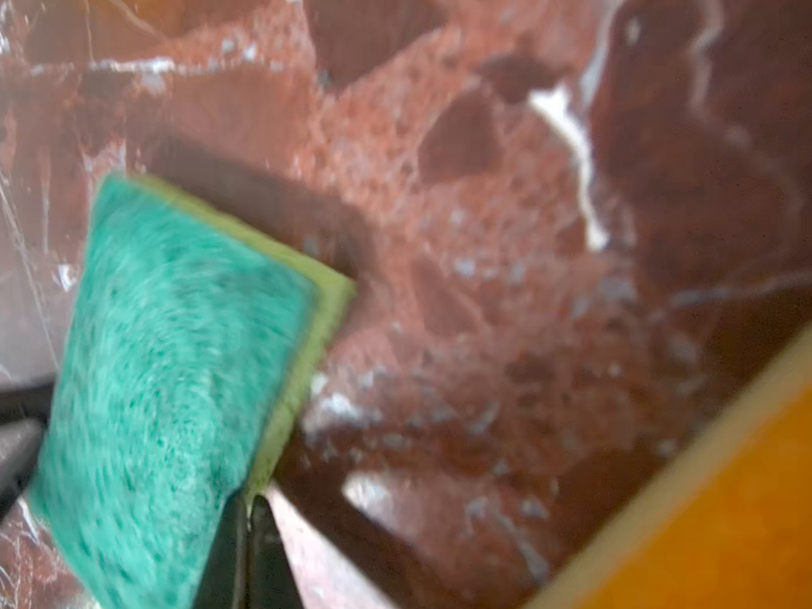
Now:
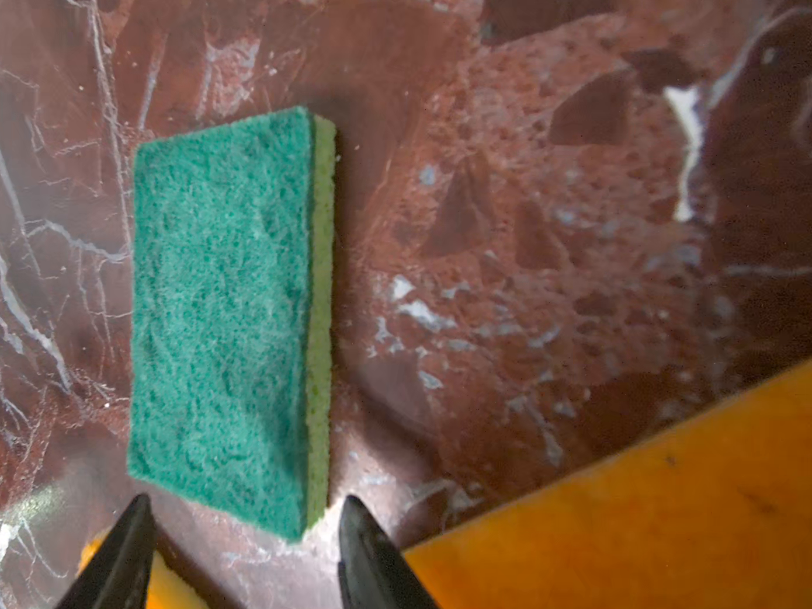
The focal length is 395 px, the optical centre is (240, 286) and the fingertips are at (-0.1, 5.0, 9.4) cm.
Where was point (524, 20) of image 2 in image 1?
[359, 57]
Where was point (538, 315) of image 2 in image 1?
[469, 392]
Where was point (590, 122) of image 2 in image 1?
[459, 153]
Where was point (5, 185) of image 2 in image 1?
out of view
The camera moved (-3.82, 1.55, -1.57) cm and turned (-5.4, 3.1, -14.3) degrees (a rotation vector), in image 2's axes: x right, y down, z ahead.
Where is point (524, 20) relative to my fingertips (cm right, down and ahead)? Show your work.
Same point in image 1: (359, 57)
Lens distortion: small
With the camera's turn undone = (359, 57) rotated by (5.4, -3.1, 14.3) degrees = (402, 46)
Parallax in x = 402 − 524 = -122 px
Pixels from centre = 402 − 240 = 162 px
Depth = (focal length × move right − pixels from centre × move ahead) / parallax = (395 × (-3.82) − 162 × (-1.57)) / (-122) = (-1508.9 − (-254.34)) / (-122) = -1254.56 / (-122) = 10.3 cm
Right of the camera ≈ 7.4 cm
Down from the camera ≈ -6.5 cm
From the fingertips = (right, down, depth) − fingertips = (7.4, -6.5, 10.3) − (-0.1, 5.0, 9.4) = (7.5, -11.5, 0.9) cm
Would closing now pinch that exact spot? no
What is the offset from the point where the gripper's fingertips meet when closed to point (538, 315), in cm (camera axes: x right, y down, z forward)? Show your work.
Same point in image 1: (469, 392)
Lens distortion: small
With the camera's turn undone = (469, 392) rotated by (5.4, -3.1, 14.3) degrees = (409, 399)
Parallax in x = 409 − 538 = -129 px
Pixels from centre = 409 − 240 = 169 px
Depth = (focal length × move right − pixels from centre × move ahead) / parallax = (395 × (-3.82) − 169 × (-1.57)) / (-129) = (-1508.9 − (-265.33)) / (-129) = -1243.57 / (-129) = 9.6 cm
Right of the camera = (x − centre x) × depth / focal length = (538 − 240) × 9.6 / 395 = 7.2 cm
Down from the camera = (y − centre y) × depth / focal length = (315 − 286) × 9.6 / 395 = 0.7 cm
From the fingertips = (right, down, depth) − fingertips = (7.2, 0.7, 9.6) − (-0.1, 5.0, 9.4) = (7.3, -4.3, 0.2) cm
Would closing now pinch that exact spot? no
